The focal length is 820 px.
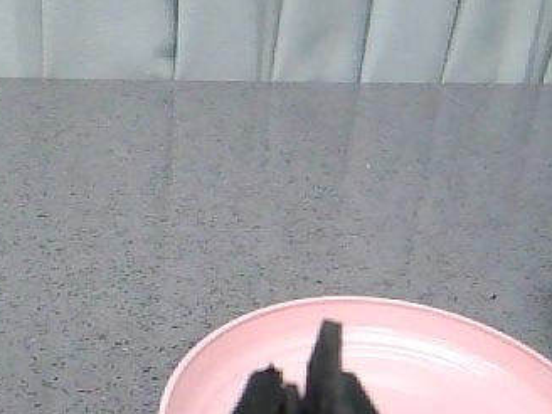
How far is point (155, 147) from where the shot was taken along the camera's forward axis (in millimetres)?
640

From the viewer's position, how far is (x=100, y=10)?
739 mm

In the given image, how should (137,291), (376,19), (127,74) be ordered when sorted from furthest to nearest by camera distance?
(376,19) > (127,74) > (137,291)

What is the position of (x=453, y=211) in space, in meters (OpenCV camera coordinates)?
(0.129, 0.003, 0.593)

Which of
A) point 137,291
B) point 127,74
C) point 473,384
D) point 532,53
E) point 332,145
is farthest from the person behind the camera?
point 532,53

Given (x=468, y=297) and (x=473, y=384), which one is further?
(x=468, y=297)

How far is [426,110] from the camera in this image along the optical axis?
2.586 feet

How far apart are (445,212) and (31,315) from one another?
0.299 m

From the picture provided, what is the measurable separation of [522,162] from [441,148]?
6.8 centimetres

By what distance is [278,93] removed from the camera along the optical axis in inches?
30.82

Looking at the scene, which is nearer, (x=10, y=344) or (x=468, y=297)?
(x=10, y=344)

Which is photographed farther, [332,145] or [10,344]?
[332,145]

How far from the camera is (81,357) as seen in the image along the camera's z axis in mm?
401

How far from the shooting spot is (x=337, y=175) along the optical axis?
0.628 metres

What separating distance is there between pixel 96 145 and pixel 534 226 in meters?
0.329

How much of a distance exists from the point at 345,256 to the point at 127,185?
0.540ft

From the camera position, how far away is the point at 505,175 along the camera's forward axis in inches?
26.04

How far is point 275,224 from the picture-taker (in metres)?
0.548

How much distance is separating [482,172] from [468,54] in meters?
0.250

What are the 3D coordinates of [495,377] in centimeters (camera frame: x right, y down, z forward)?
(10.6, 8.3, 39.3)

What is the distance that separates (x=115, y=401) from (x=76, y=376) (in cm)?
2.6

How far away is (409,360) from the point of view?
0.406 metres

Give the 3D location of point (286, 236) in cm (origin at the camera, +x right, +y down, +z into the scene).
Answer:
(0.7, 1.9, 53.3)
